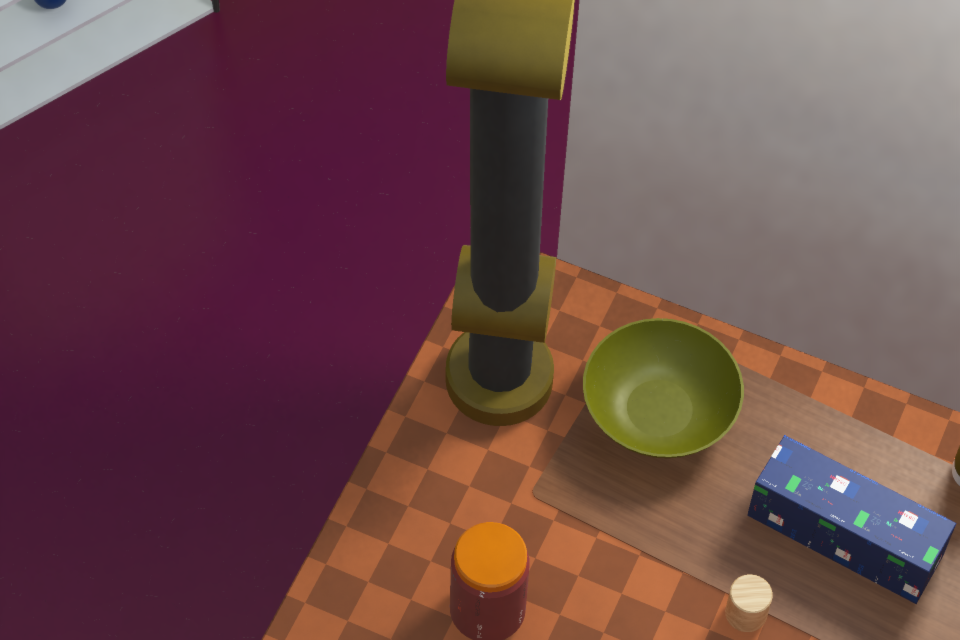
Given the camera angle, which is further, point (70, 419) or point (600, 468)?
point (70, 419)

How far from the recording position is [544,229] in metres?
3.823

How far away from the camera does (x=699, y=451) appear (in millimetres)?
2603

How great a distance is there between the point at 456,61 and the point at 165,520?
163.0 centimetres

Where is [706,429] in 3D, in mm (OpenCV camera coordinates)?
(247, 119, 2652)

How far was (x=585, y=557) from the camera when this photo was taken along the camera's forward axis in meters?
2.582

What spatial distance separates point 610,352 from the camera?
2.678m

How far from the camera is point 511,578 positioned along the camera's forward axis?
2421mm

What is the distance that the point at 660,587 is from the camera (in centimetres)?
256.5

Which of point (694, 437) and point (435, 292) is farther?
point (435, 292)

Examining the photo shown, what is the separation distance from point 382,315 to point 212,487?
0.387 meters

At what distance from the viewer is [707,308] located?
10.777 ft

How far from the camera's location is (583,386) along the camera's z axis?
2.633 m

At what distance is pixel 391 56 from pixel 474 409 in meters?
1.463

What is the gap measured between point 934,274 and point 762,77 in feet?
1.189

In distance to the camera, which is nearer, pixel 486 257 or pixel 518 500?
pixel 486 257

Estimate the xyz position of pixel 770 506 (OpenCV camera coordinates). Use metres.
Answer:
(0.307, 0.197, 2.568)
